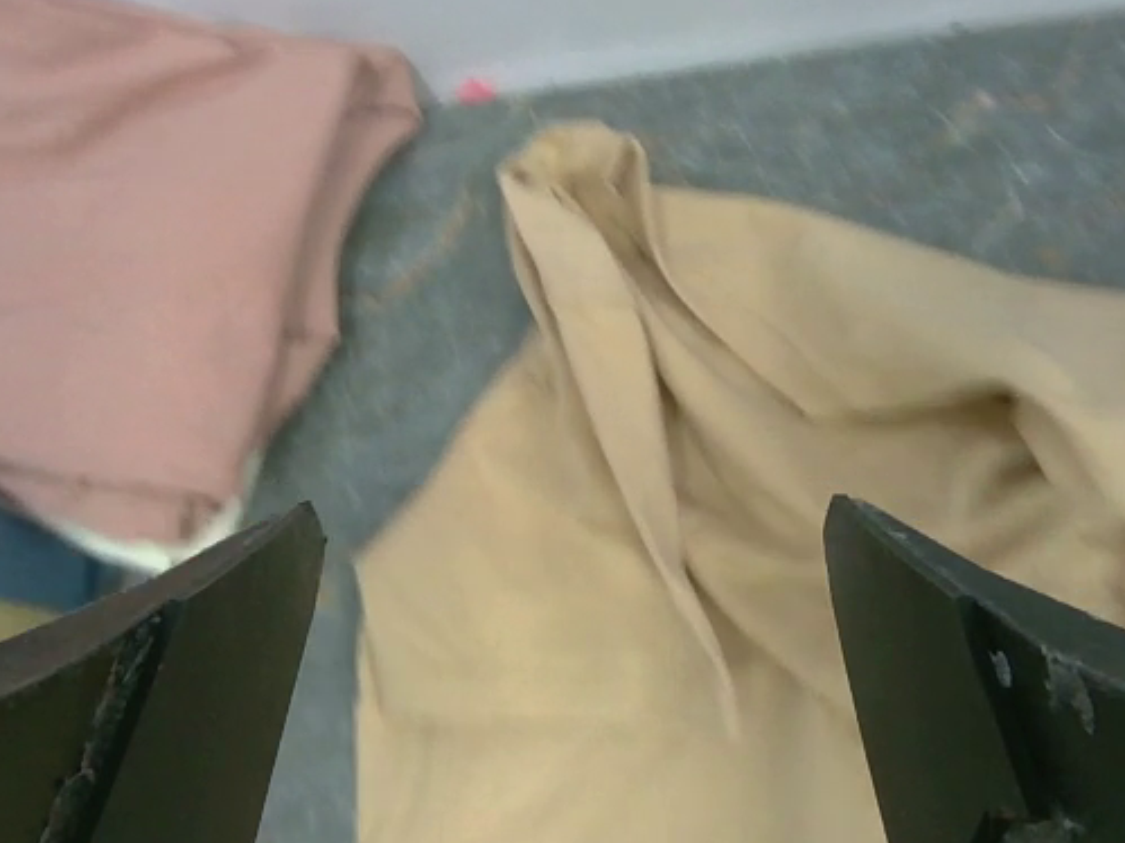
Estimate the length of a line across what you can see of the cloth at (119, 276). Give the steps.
True size ≈ 25.5 cm
Opposite edges: (67, 531), (174, 16)
Size in the image = √((174 − 67)² + (531 − 16)²) = 526 px
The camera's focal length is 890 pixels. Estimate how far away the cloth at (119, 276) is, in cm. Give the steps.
Depth = focal length × true size ÷ size in the image = 890 × 25.5 ÷ 526 = 43.1 cm
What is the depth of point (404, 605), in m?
0.413
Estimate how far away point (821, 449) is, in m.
0.411
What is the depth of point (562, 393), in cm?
43.3
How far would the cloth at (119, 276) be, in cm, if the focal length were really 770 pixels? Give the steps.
Depth = focal length × true size ÷ size in the image = 770 × 25.5 ÷ 526 = 37.3 cm
